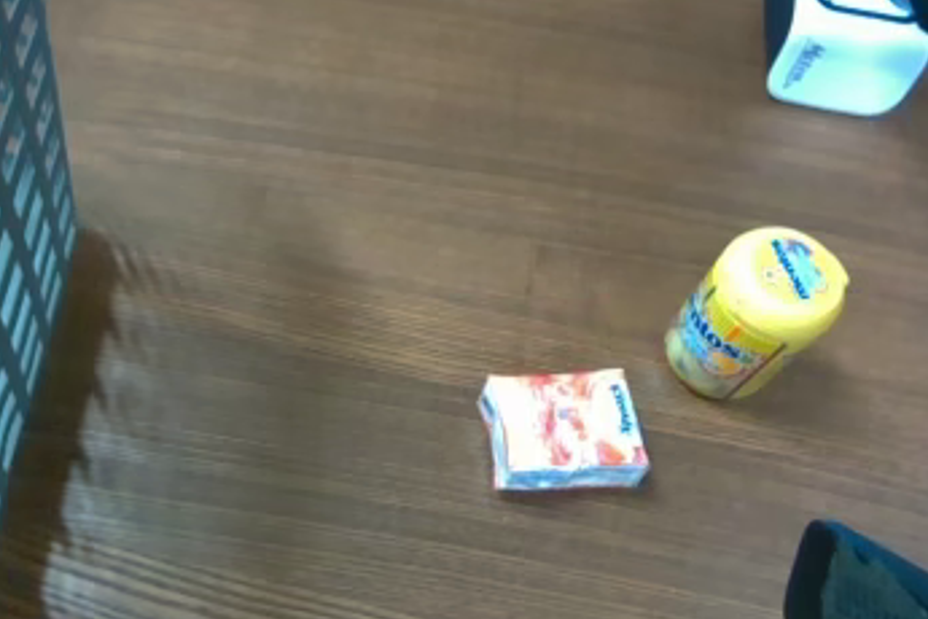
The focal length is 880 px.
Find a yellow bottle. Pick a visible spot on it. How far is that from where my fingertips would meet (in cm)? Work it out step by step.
Where the fingertips would meet: at (345, 571), depth ≈ 9.5 cm
Yellow bottle: at (762, 310), depth ≈ 39.7 cm
Ahead = object depth − fingertip depth = 39.7 − 9.5 = 30.2 cm
Right of the fingertips ≈ 18.8 cm
Down from the fingertips ≈ -1.2 cm
Distance = √(ahead² + right² + down²) = √(30.2² + 18.8² + (-1.2)²) = 35.6 cm
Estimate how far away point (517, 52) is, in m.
0.596
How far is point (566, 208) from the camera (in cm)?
52.8
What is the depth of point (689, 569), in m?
0.417
